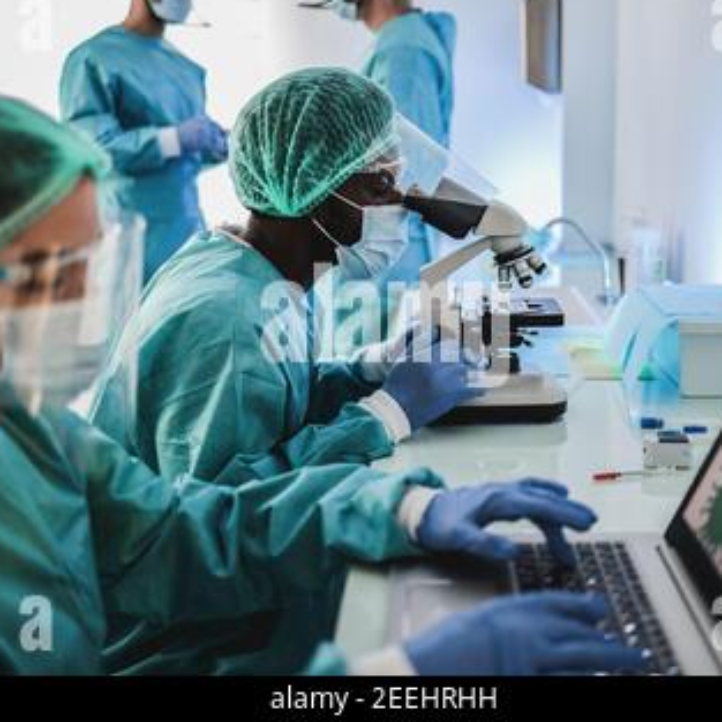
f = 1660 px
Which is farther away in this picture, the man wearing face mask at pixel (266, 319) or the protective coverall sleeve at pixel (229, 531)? man wearing face mask
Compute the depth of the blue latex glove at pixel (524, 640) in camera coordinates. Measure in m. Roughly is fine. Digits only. 1.4
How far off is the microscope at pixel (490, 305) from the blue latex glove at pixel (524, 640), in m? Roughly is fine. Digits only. 1.2
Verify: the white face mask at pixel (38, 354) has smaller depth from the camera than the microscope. yes
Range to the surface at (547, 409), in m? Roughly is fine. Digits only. 2.3
